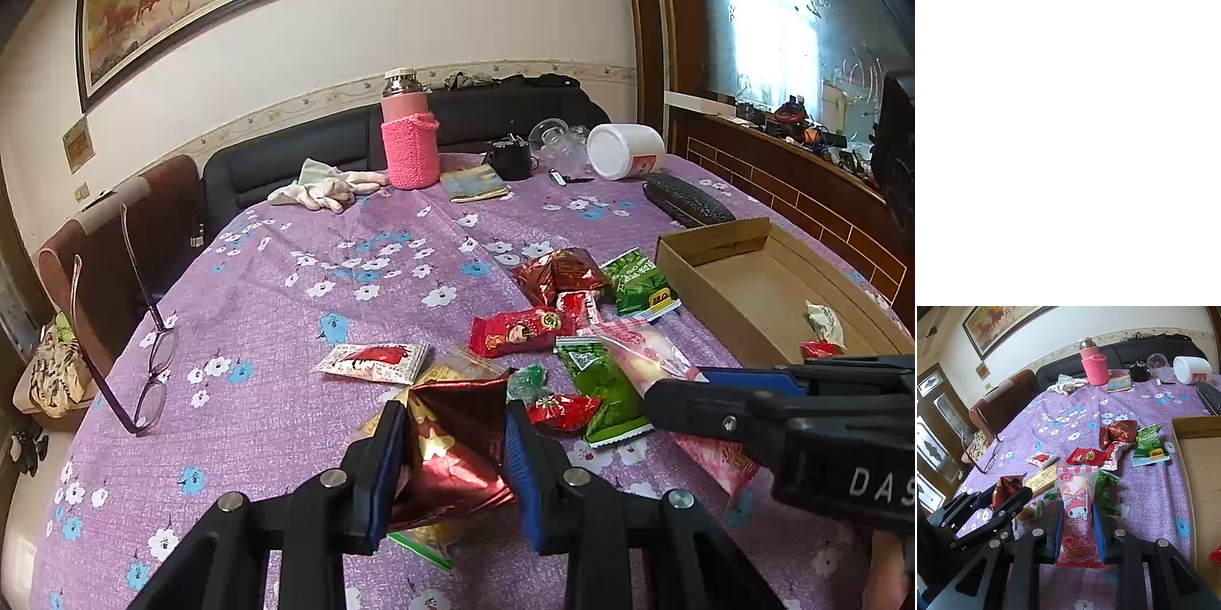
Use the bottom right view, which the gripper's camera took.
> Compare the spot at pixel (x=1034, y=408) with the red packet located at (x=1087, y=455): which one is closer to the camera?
the red packet located at (x=1087, y=455)
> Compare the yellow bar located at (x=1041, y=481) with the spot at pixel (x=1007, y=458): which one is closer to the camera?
the yellow bar located at (x=1041, y=481)
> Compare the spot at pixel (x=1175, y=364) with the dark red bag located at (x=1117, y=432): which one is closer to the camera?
the dark red bag located at (x=1117, y=432)
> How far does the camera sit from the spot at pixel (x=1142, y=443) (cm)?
17.3 cm
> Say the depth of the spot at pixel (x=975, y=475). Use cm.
37.5 cm
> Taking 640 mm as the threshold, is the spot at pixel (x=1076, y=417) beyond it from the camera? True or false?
false
